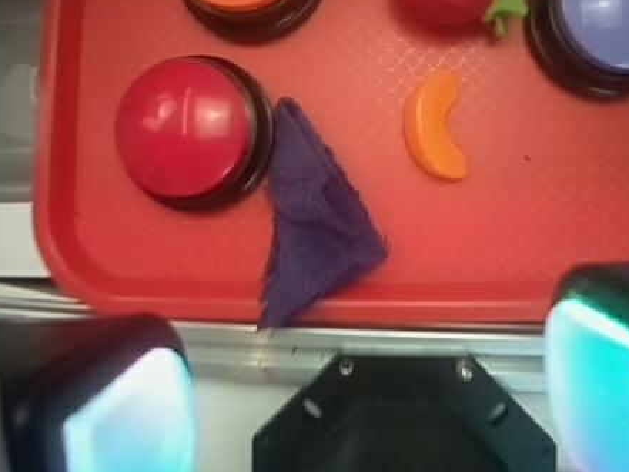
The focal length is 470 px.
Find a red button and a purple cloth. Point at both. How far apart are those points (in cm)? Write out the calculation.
Red button: at (186, 123), depth ≈ 23.1 cm
Purple cloth: at (328, 244), depth ≈ 24.3 cm
Offset across the image ≈ 9.3 cm
Depth offset = 24.3 − 23.1 = 1.2 cm
Distance = √(offset across the image² + depth offset²) = √(9.3² + 1.2²) = 9.4 cm
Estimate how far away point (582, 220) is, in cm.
25.7
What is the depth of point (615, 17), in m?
0.232
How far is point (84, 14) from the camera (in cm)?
27.0
